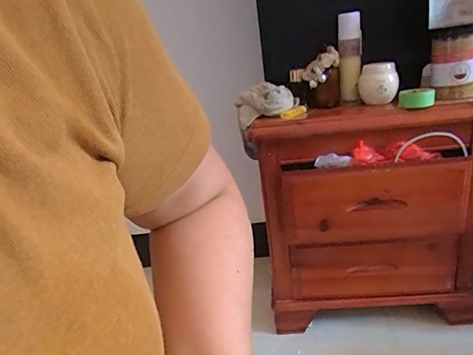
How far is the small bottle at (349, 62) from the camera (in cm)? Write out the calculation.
Edge pixels: (349, 11), (350, 102)
Actual size ≈ 17.6 cm
Size in the image = √((350 - 349)² + (102 - 11)²) = 91 px
Focal length ≈ 420 px
Distance from the camera = focal length × actual size / size in the image = 420 × 17.6 / 91 = 81.2 cm
